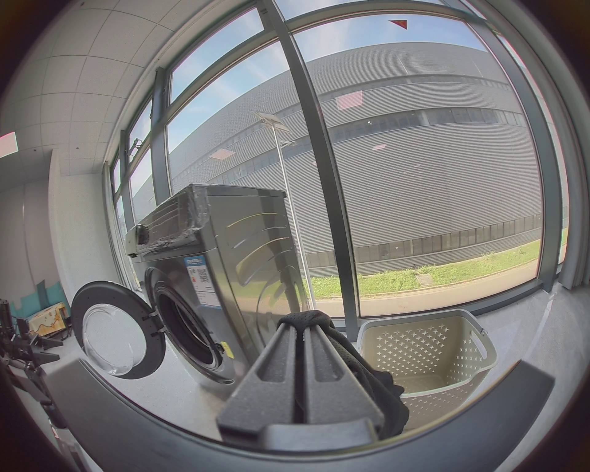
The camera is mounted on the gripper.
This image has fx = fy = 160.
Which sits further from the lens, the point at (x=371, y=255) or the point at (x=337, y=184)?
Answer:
Looking at the point at (x=337, y=184) and the point at (x=371, y=255), the one further back is the point at (x=371, y=255).
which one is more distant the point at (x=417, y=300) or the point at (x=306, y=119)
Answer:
From the camera's viewpoint, the farther of the point at (x=417, y=300) and the point at (x=306, y=119) is the point at (x=417, y=300).
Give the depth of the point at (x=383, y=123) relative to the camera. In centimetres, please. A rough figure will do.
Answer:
Measured from the camera, the point at (x=383, y=123) is 60 centimetres away.
